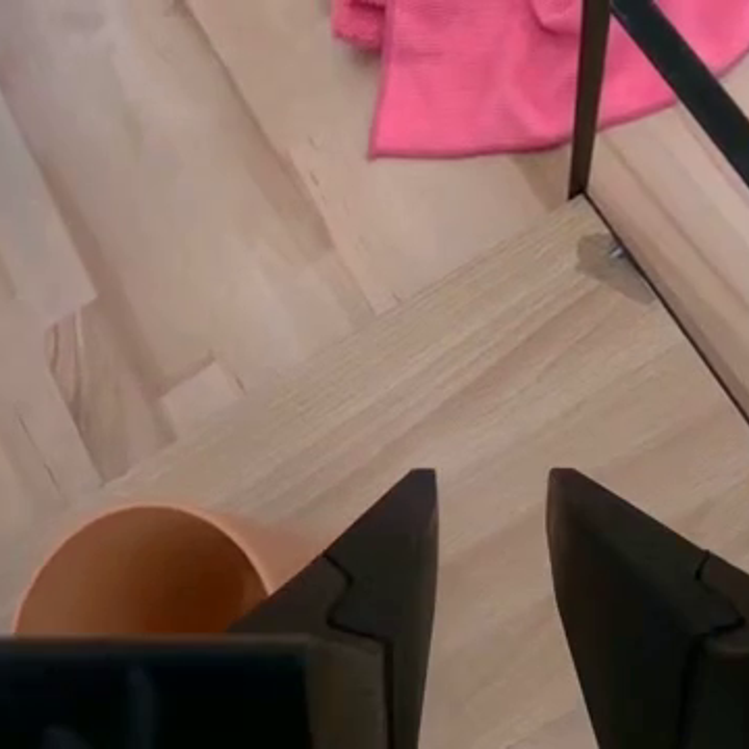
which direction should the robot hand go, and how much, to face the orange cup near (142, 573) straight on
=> 4.6 inches to the left / 3.6 inches down.
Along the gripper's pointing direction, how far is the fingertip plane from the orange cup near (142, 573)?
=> 4.1 inches.
